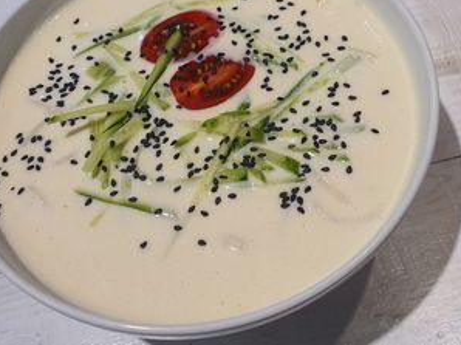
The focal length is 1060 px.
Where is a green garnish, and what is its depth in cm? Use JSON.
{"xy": [124, 203], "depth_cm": 42.3}
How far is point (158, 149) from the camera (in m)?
0.439
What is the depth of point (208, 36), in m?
0.477
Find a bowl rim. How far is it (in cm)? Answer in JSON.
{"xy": [271, 308], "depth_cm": 37.7}
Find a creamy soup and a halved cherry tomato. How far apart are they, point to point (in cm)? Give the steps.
Creamy soup: pixel (200, 138), depth ~ 44.0 cm
Halved cherry tomato: pixel (209, 82), depth ~ 45.7 cm
Difference in the image plane ~ 2.4 cm
Depth difference = 45.7 - 44.0 = 1.7 cm
Total distance = sqrt(difference in the image plane**2 + depth difference**2) = sqrt(2.4**2 + 1.7**2) = 2.9 cm
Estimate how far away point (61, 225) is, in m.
0.424
